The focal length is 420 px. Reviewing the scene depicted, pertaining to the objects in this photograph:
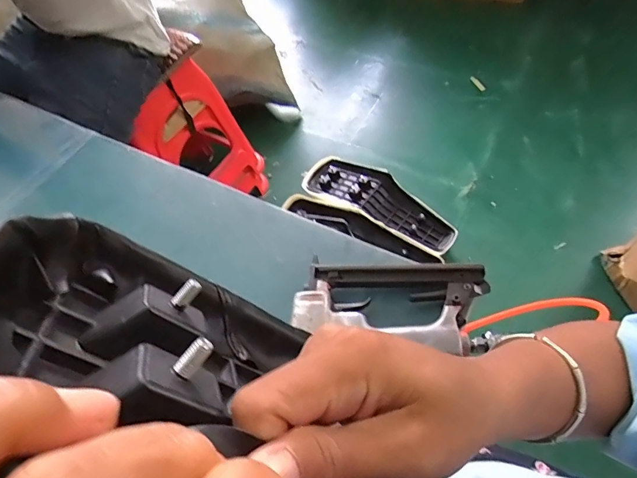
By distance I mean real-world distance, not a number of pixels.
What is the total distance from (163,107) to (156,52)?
13.1 cm

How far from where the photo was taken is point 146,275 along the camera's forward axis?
0.218 metres

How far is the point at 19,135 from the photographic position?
3.006 feet

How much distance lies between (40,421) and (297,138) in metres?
1.589

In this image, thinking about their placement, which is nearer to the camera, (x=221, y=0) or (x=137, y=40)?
(x=137, y=40)

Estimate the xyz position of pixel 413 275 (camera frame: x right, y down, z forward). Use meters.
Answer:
(0.098, 0.037, 0.419)

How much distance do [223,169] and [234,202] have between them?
35.79 inches

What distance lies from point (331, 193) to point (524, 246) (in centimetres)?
69.9

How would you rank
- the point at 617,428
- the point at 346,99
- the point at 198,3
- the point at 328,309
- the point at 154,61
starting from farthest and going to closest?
1. the point at 346,99
2. the point at 198,3
3. the point at 154,61
4. the point at 328,309
5. the point at 617,428

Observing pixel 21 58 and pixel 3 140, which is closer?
pixel 3 140

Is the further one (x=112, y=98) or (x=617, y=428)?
(x=112, y=98)

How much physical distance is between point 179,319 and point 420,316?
1.040 feet

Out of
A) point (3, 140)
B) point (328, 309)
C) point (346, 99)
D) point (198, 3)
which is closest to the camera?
point (328, 309)

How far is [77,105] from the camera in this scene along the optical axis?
91.6cm

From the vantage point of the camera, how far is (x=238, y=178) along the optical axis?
1417mm

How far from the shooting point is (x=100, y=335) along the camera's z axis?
164 mm

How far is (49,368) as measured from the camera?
14.3 centimetres

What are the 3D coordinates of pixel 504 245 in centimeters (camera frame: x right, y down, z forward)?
(64.3, 2.2, 138.9)

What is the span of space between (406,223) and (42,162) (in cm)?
95.0

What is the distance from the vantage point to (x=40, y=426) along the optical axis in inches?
3.00

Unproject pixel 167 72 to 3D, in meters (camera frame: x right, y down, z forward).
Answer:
(-0.370, -0.413, 1.075)

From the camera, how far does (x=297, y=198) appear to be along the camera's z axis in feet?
4.645

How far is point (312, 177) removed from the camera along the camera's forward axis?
1.478 meters
